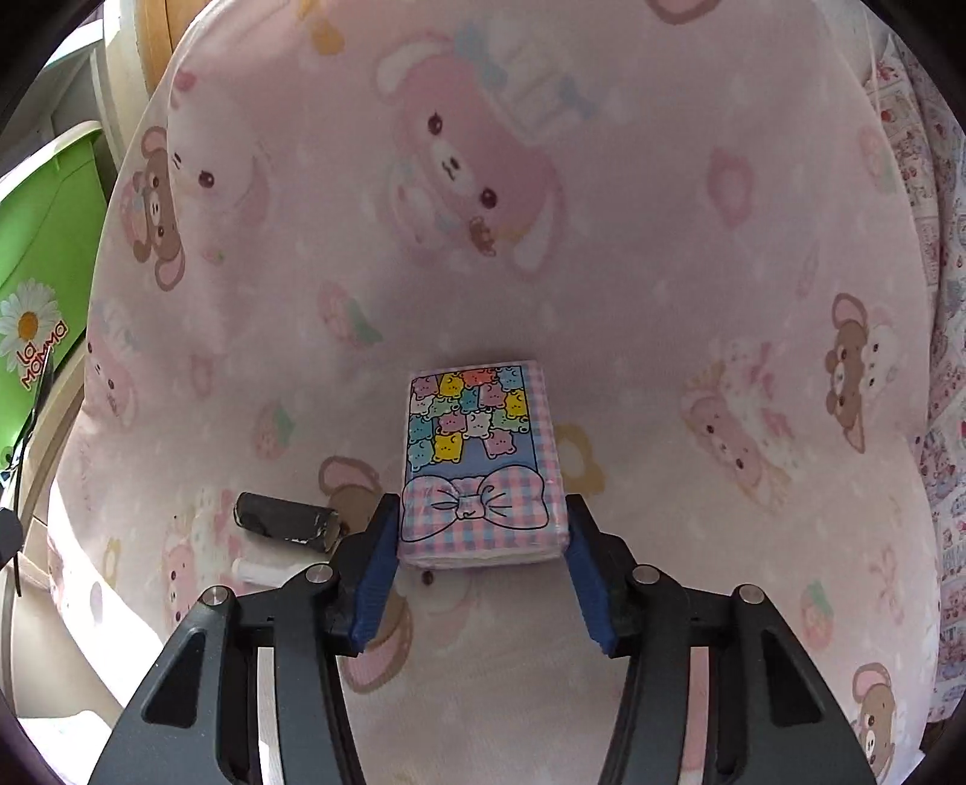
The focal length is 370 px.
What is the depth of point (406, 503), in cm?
11.2
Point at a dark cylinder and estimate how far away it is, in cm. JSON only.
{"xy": [284, 520], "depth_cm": 12.9}
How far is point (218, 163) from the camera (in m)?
0.086
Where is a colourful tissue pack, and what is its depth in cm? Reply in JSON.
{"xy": [480, 465], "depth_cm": 11.6}
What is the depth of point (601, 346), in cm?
13.7
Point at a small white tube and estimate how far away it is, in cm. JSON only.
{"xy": [266, 571], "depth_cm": 12.0}
